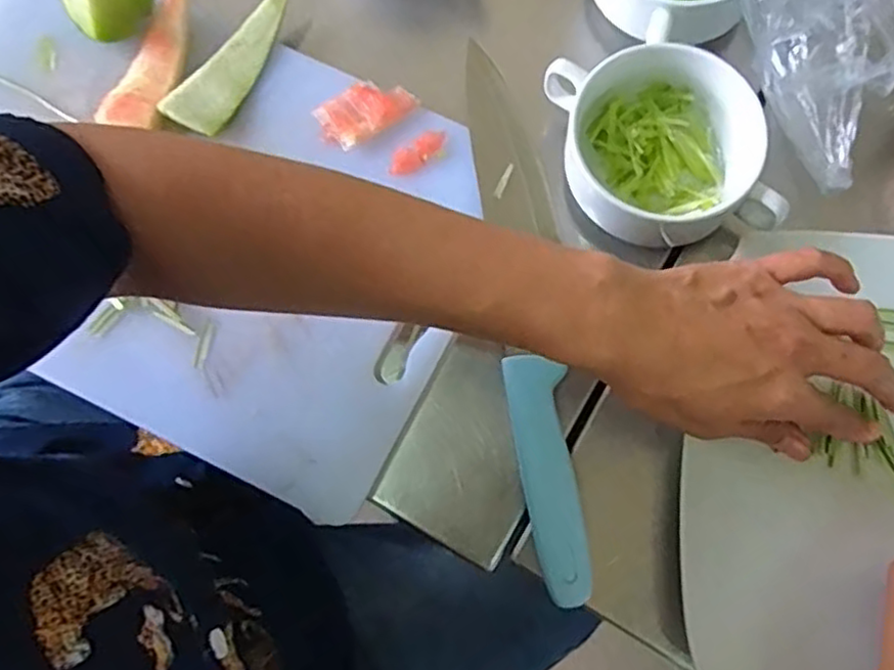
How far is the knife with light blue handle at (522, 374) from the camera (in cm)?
38.6
